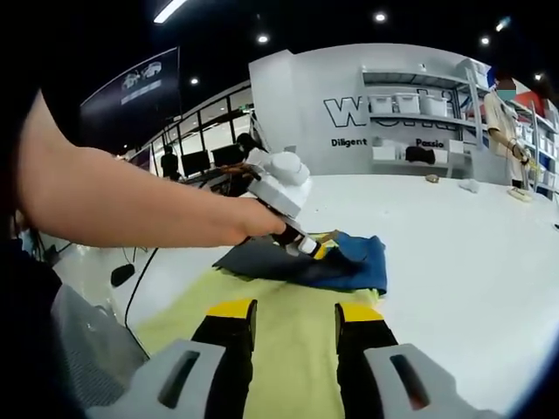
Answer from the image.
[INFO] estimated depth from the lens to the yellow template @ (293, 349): 0.19m.
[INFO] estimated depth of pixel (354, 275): 0.29m.
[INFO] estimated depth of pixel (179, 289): 0.32m.
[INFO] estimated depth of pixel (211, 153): 3.77m.
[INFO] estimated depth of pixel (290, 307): 0.26m.
